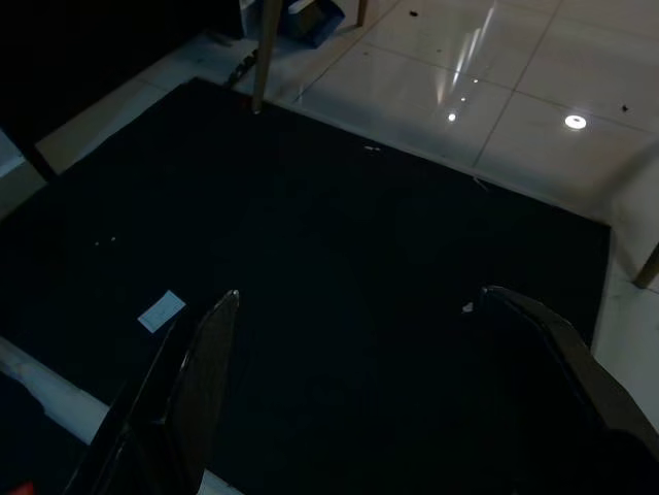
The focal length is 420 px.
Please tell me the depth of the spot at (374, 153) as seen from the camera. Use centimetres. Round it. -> Approx. 117cm.
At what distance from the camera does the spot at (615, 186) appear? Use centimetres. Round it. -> Approx. 111cm.
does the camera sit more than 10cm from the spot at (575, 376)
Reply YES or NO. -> NO.
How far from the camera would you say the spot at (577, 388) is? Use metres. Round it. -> Approx. 0.07m.
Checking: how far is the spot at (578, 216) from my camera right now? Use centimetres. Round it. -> Approx. 104cm.
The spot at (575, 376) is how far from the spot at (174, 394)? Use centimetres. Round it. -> Approx. 7cm.
